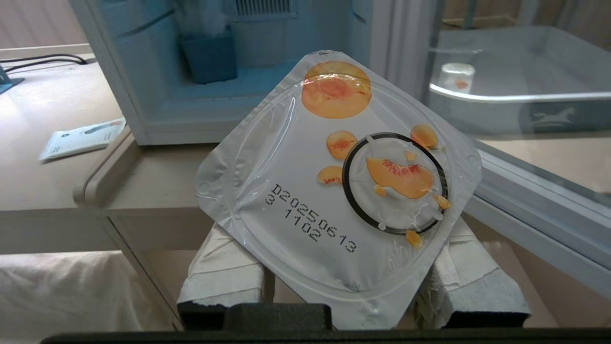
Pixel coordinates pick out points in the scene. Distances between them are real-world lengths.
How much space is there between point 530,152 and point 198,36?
52.8 cm

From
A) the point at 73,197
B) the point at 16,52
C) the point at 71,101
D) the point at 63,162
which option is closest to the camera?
the point at 73,197

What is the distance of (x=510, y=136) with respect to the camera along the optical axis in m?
0.459

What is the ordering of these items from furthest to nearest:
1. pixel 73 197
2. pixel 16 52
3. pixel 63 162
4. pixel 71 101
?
1. pixel 16 52
2. pixel 71 101
3. pixel 63 162
4. pixel 73 197

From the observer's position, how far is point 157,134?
46.2 centimetres

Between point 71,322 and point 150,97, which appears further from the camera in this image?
point 71,322

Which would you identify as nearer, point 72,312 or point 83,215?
point 83,215

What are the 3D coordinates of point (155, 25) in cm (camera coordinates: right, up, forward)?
(-22.4, 21.9, 45.7)

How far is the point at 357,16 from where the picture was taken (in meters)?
0.403

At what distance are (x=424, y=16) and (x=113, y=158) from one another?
426mm

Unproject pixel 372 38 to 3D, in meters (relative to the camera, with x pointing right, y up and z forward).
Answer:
(0.068, 0.142, 0.326)

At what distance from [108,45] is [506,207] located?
0.479 m

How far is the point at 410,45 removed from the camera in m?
0.307

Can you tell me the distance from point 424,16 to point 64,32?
1.080 metres

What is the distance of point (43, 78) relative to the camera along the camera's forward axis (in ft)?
2.598

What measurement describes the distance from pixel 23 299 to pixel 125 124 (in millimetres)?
547

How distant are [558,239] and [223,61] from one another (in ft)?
1.648

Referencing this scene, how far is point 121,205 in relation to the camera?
399 mm

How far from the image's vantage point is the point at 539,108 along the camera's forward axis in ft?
1.430

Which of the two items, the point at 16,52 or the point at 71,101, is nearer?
the point at 71,101

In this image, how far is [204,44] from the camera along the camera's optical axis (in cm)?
49.6

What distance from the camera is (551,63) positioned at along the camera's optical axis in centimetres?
63.9

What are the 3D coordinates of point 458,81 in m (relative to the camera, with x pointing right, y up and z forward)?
(0.239, 0.146, 0.490)
